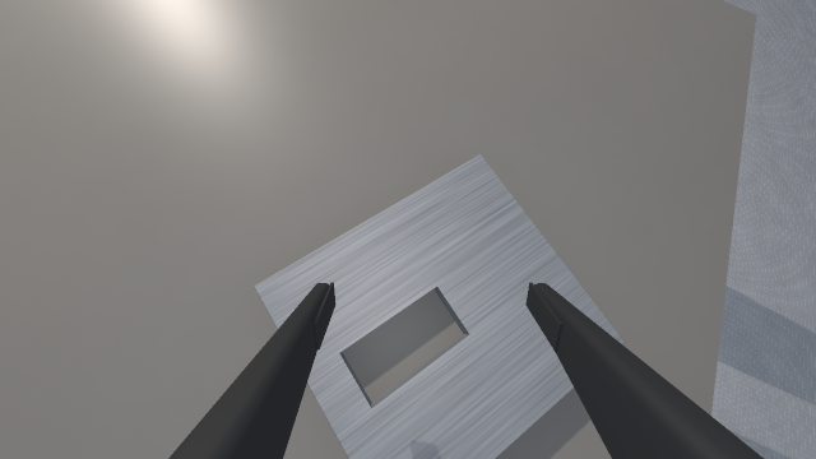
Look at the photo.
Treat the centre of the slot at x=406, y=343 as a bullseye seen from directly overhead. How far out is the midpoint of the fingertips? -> Around 2.1cm
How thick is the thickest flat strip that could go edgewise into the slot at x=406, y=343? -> Around 2.9cm
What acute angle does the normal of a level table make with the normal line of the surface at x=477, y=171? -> Around 0 degrees
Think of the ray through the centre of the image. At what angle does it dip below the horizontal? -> Around 73 degrees
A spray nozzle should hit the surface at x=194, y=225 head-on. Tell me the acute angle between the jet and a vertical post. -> Around 0 degrees
